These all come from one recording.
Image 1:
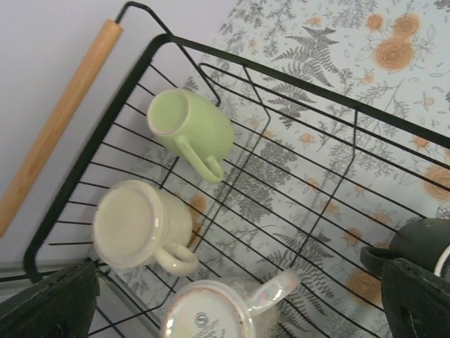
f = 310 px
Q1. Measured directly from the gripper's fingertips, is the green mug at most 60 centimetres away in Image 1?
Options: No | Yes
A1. Yes

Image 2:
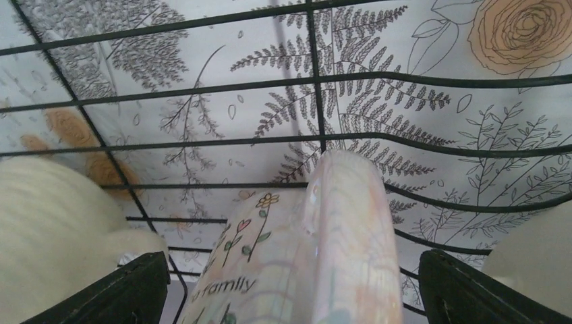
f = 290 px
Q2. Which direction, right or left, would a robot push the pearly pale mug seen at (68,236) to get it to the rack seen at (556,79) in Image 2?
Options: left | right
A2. right

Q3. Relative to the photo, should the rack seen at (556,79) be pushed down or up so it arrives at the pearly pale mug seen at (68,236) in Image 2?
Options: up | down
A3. down

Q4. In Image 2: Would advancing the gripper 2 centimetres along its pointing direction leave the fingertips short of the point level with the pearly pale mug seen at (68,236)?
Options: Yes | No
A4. Yes

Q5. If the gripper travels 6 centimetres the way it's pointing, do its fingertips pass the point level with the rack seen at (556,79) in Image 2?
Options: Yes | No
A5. Yes

